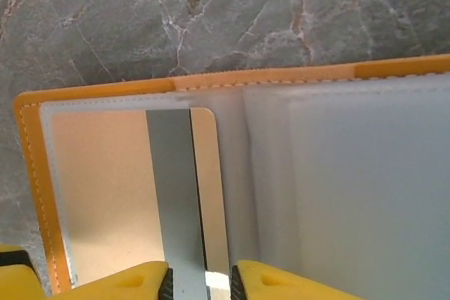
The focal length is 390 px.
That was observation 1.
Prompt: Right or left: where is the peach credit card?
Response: left

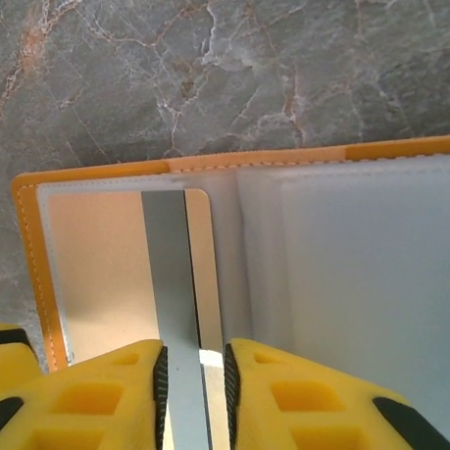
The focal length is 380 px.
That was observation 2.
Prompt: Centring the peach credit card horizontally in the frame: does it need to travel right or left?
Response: right

